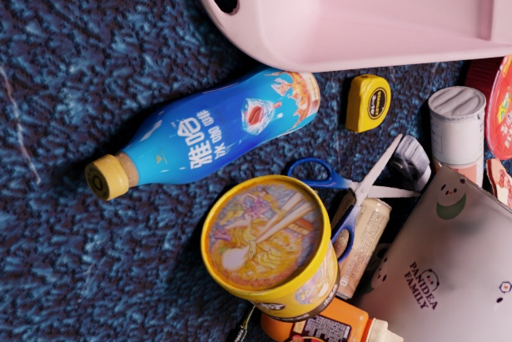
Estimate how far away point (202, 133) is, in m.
0.59
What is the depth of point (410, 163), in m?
0.93
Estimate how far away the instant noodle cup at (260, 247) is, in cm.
72.5
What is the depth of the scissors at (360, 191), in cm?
81.3
